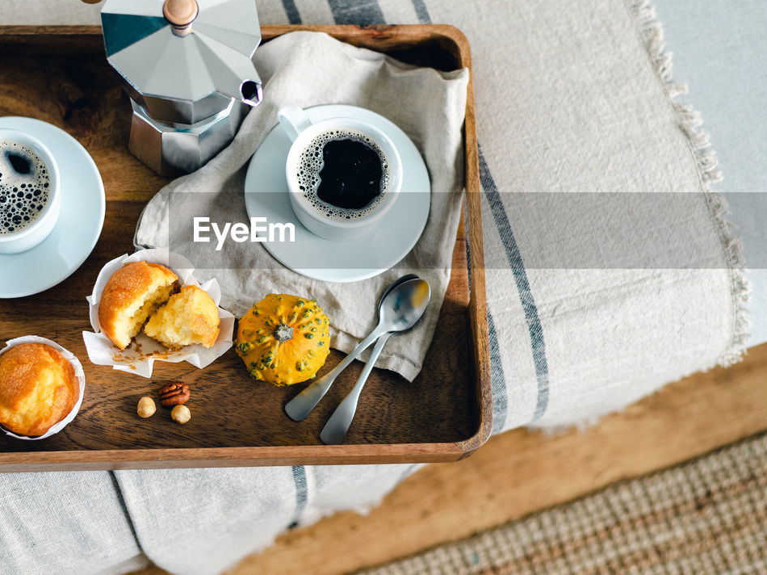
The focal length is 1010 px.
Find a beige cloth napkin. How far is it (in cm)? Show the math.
Pixel: (308, 87)
Edges: (227, 308), (425, 69)
Size in pixels = sqrt((425 - 227)^2 + (308 - 69)^2) = 310 px
Real size ≈ 24.1 cm
Distance = focal length * real size / size in pixels = 1010 * 24.1 / 310 = 78.5 cm
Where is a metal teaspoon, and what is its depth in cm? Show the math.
Pixel: (354, 396)
Edges: (324, 442), (424, 280)
Size in pixels = sqrt((424 - 324)^2 + (442 - 280)^2) = 190 px
Real size ≈ 13.9 cm
Distance = focal length * real size / size in pixels = 1010 * 13.9 / 190 = 73.9 cm
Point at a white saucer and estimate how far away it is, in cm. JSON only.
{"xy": [42, 256], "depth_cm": 75.3}
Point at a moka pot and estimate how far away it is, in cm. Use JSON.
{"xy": [175, 50], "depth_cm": 68.3}
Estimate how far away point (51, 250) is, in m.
0.756
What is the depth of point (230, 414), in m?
0.752
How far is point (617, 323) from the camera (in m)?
0.847
